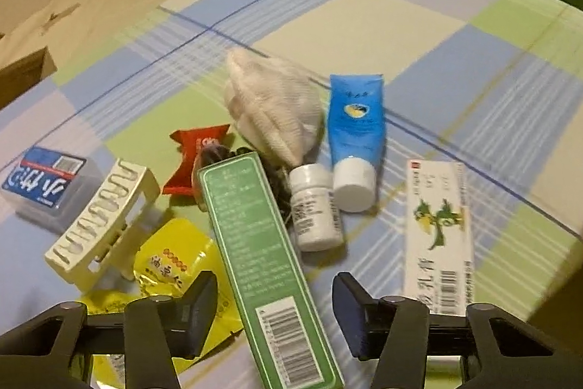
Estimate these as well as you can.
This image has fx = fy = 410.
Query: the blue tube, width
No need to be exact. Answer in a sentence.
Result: The physical width of the blue tube comes out to 4 centimeters.
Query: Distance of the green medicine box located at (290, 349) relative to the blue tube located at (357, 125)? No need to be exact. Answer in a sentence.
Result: Going straight from the blue tube located at (357, 125) to the green medicine box located at (290, 349) covers 18 centimeters.
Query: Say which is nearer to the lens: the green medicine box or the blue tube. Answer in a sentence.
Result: Looking at the green medicine box and the blue tube, the camera sits closer to the green medicine box.
